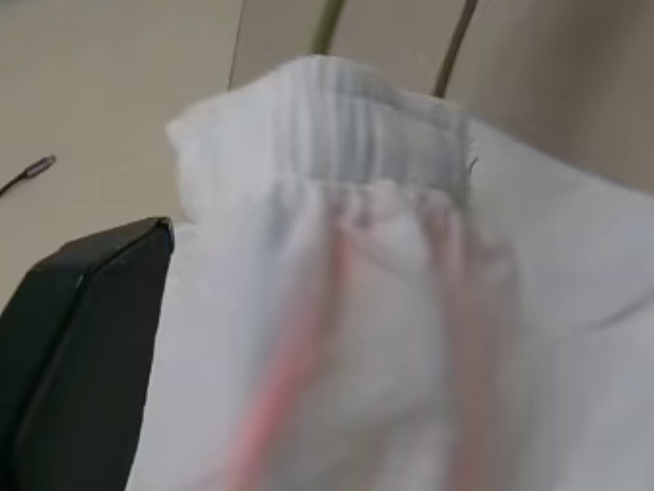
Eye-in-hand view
[request] Say which is more distant from the camera: the surface at (620, 78) or the surface at (620, 297).
[reply] The surface at (620, 78).
[request] The surface at (641, 22) is how far from the camera?
[reply] 0.423 m.
[request] Report the depth value at the surface at (90, 313).
[reply] 0.076 m.
[request] Is the surface at (130, 299) further away from the camera than the surface at (8, 488)? Answer yes or no.
[reply] Yes.
[request] At what distance from the camera does the surface at (156, 253) appear?
[reply] 0.098 m.
[request] In three-dimensional space, how far apart are the surface at (620, 297) and the surface at (156, 253)?
[reply] 0.283 m.
[request] how far apart the surface at (620, 78) and the surface at (641, 22)
[reply] 0.043 m.
